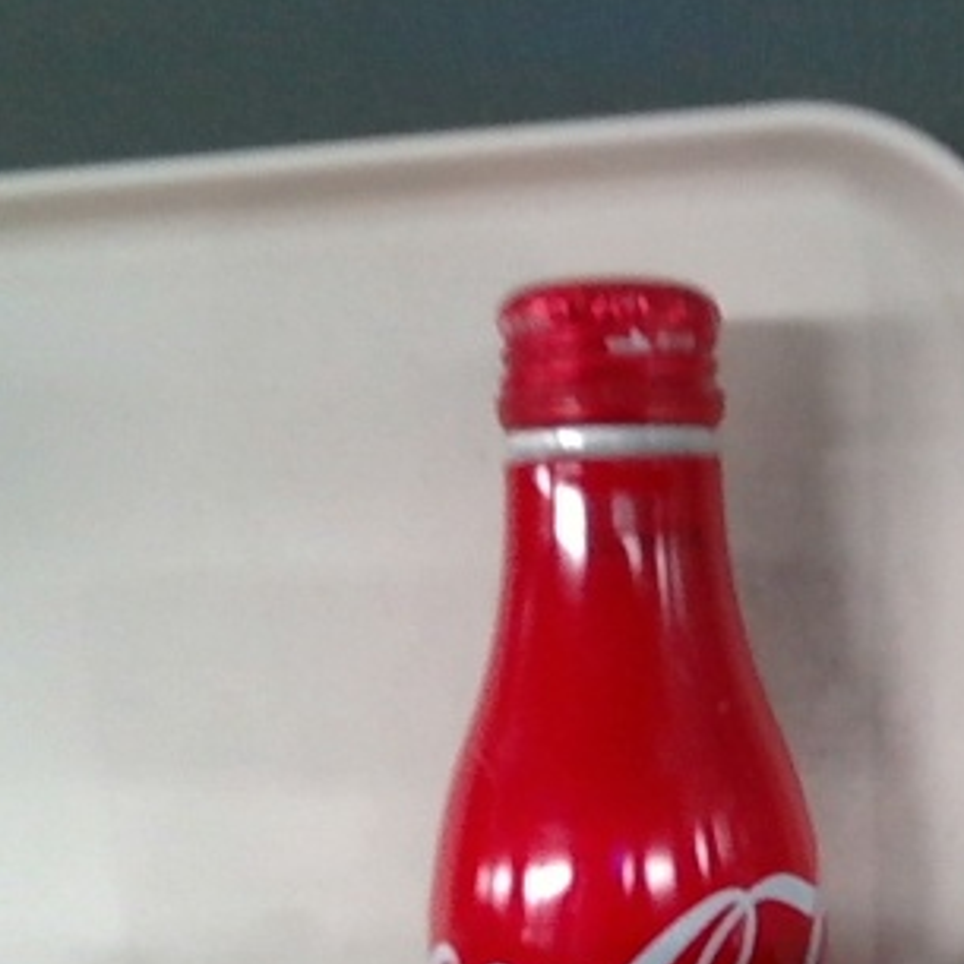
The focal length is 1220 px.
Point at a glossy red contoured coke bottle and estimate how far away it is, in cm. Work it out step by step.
Location: (627, 949)
Endpoints: (447, 820), (807, 820)
Apparent span = 807 − 447 = 360 px
Actual span ≈ 4.7 cm
Distance from the camera = focal length × actual span ÷ apparent span = 1220 × 4.7 ÷ 360 = 15.9 cm
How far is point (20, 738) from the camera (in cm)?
21.7
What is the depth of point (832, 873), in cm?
19.2
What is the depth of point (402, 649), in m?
0.202
